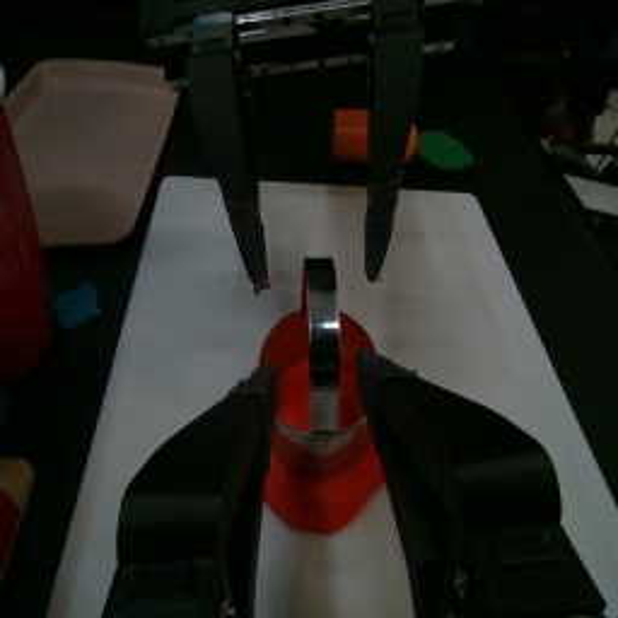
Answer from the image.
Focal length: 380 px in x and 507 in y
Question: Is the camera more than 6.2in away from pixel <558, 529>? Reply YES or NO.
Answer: NO

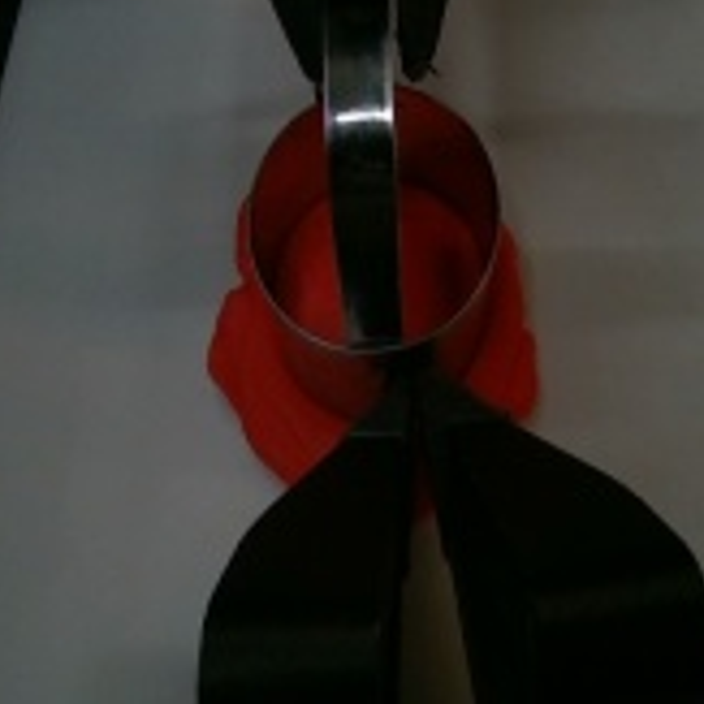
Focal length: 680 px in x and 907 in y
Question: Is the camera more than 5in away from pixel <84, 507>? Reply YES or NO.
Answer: YES

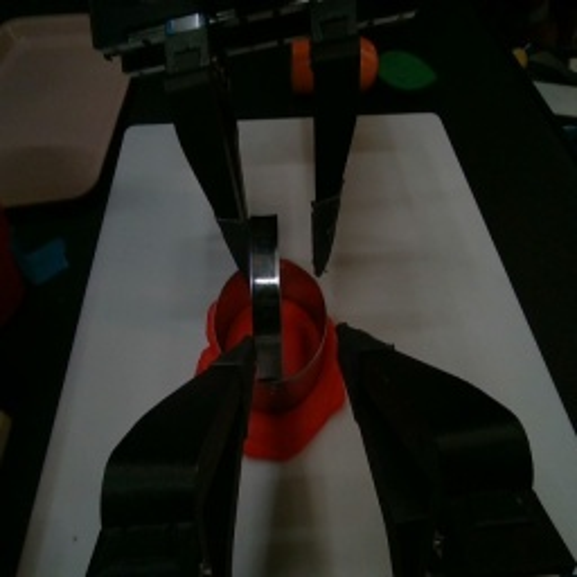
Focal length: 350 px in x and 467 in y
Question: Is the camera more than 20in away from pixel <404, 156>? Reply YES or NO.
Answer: NO

